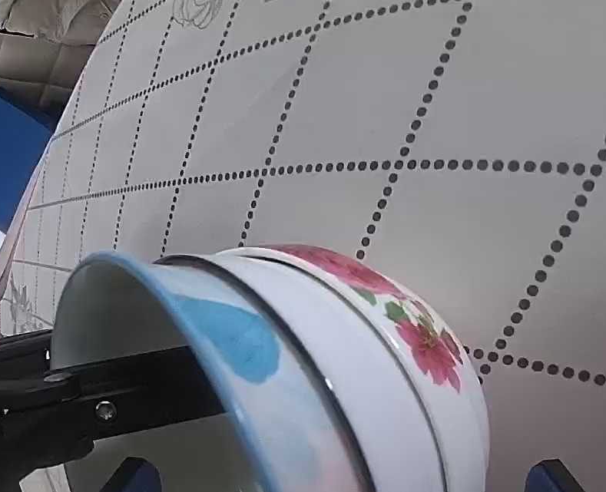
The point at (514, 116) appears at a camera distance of 5 in.
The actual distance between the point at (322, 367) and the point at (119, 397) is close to 2 in.
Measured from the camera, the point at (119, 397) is 4 in away.
